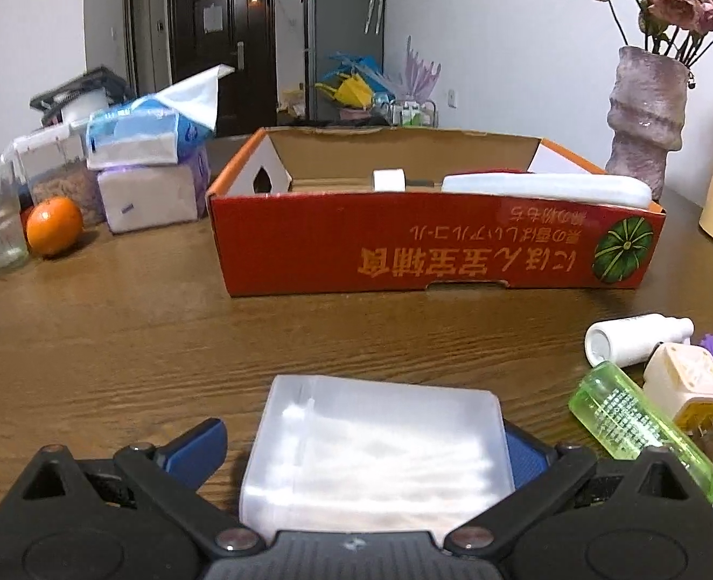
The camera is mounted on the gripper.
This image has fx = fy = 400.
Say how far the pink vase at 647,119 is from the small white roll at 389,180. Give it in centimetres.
Around 45.4 centimetres.
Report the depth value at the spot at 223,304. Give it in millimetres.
Around 254 millimetres.
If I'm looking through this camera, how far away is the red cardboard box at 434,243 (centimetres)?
It's about 24.4 centimetres away.
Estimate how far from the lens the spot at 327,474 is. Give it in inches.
Roughly 4.3 inches.
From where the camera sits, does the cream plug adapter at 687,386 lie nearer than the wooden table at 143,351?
yes
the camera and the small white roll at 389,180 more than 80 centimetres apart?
no
